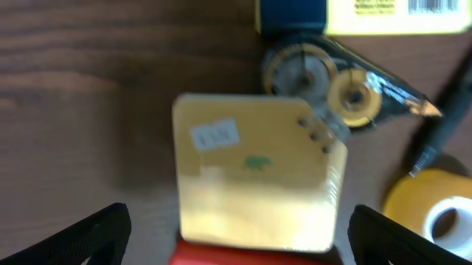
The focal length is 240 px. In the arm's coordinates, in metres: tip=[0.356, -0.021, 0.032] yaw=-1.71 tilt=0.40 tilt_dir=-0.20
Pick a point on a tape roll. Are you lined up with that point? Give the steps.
Tape roll: pixel (425, 196)
Where the gripper would land: (235, 199)
Gap right in the picture ≈ 0.098 m
Gap up in the picture ≈ 0.000 m
Picture right, in the arm's axes = (cos(yaw), sin(yaw)) = (cos(-1.71), sin(-1.71)) = (-0.139, -0.990)
Picture up, in the arm's axes = (-sin(yaw), cos(yaw)) = (0.990, -0.139)
Move = gap right · picture right + gap up · picture up = 0.098 · (-0.139, -0.990) + 0.000 · (0.990, -0.139) = (-0.014, -0.097) m
New position = tip + move = (0.356, -0.021) + (-0.014, -0.097) = (0.342, -0.118) m
Distance to move = √((-0.014)² + (-0.097)²) = 0.098 m
Lined up (within 0.02 m)? 0.098 ≥ 0.02, so no
